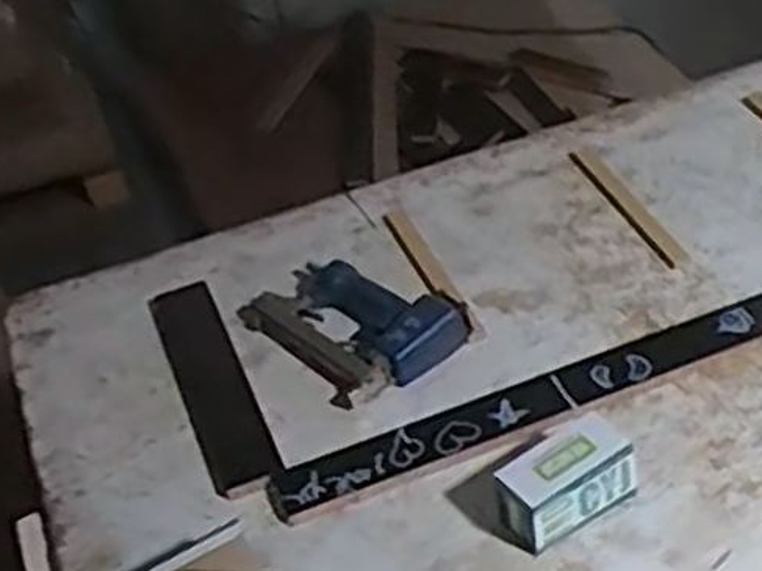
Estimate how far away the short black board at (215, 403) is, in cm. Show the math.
Opposite edges: (179, 288), (253, 484)
Physical span ≈ 19.9 cm
Apparent span = √((253 - 179)² + (484 - 288)²) = 210 px
Focal length ≈ 1110 px
Depth = focal length · physical span / apparent span = 1110 · 19.9 / 210 = 105.2 cm
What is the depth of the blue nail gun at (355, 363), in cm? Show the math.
Opposite edges: (238, 310), (472, 330)
Physical span ≈ 23.0 cm
Apparent span = √((472 - 238)² + (330 - 310)²) = 235 px
Depth = focal length · physical span / apparent span = 1110 · 23.0 / 235 = 108.6 cm
